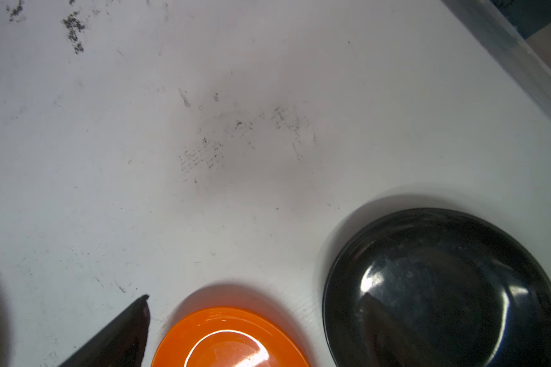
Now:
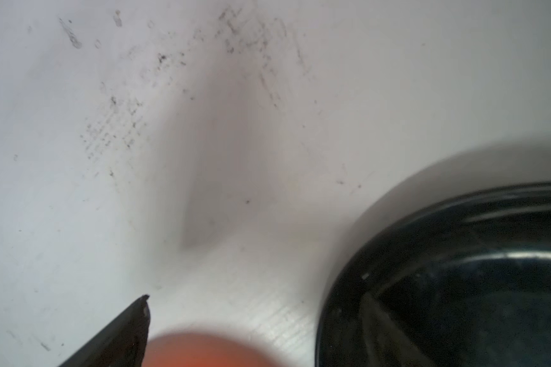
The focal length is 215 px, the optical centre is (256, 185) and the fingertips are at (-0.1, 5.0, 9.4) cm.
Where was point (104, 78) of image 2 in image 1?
[201, 127]
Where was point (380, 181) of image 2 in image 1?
[349, 206]
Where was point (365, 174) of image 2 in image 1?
[341, 201]
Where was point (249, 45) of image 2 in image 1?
[289, 127]
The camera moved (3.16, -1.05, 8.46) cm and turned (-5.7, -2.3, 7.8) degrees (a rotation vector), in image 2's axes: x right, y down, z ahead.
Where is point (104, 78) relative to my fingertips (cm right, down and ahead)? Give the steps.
Match in image 1: (201, 127)
Lens distortion: small
With the camera's turn undone = (201, 127) rotated by (5.7, 2.3, -7.8) degrees = (200, 112)
Shift in x = 200 - 104 = 96 px
Pixels from centre = 200 - 256 = -56 px
Depth = (focal length · move right - pixels from centre · move ahead) / shift = (215 · 3.16 - (-56) · 8.46) / 96 = (679.4 - (-473.76)) / 96 = 1153.16 / 96 = 12.0 cm
Right of the camera ≈ -8.6 cm
Down from the camera ≈ -5.6 cm
From the fingertips = (right, down, depth) - fingertips = (-8.6, -5.6, 12.0) - (-0.1, 5.0, 9.4) = (-8.5, -10.6, 2.6) cm
If I closed now, would that point be between the fingertips? no
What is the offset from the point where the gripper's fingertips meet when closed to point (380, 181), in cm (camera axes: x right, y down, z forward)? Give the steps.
Match in image 1: (349, 206)
Lens distortion: small, but non-square pixels can throw off triangulation
Depth by eye ≈ 9.2 cm
Right of the camera = (x - centre x) · depth / focal length = (380 - 256) · 9.2 / 215 = 5.3 cm
Down from the camera = (y - centre y) · depth / focal length = (181 - 185) · 9.2 / 215 = -0.2 cm
From the fingertips = (right, down, depth) - fingertips = (5.3, -0.2, 9.2) - (-0.1, 5.0, 9.4) = (5.4, -5.2, -0.2) cm
If I closed now, would that point be between the fingertips? no
